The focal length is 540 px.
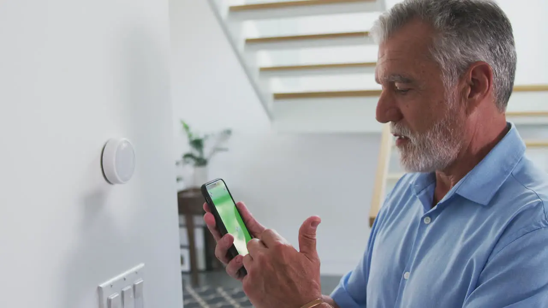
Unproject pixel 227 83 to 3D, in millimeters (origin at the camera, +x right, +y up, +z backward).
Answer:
(-331, 502, -3828)

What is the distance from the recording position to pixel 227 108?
12.6ft

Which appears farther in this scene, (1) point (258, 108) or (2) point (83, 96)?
(1) point (258, 108)

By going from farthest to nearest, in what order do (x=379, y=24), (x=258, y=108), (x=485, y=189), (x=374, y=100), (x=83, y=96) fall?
(x=258, y=108) → (x=374, y=100) → (x=379, y=24) → (x=485, y=189) → (x=83, y=96)

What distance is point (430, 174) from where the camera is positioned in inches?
41.4

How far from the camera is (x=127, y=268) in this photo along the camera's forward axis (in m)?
0.84

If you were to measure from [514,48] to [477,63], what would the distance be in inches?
4.1

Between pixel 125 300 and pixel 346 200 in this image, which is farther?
pixel 346 200

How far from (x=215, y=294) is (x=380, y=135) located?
1.49 meters

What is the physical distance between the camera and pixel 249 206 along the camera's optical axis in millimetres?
3939

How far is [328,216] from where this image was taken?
3750mm

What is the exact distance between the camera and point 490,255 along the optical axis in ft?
2.60

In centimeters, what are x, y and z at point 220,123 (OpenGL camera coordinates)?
(-38, 22, -387)

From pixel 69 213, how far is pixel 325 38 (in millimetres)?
2266

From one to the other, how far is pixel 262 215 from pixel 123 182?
10.3ft

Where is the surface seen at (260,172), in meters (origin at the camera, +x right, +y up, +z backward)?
(-0.10, -0.13, -3.87)

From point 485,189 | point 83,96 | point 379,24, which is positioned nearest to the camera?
point 83,96

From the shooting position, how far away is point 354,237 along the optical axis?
3715 mm

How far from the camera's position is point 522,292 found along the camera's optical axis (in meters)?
0.74

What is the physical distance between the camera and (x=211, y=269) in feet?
12.6

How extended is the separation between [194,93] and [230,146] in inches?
18.5

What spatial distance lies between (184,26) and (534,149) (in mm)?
2459

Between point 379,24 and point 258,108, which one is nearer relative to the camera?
point 379,24
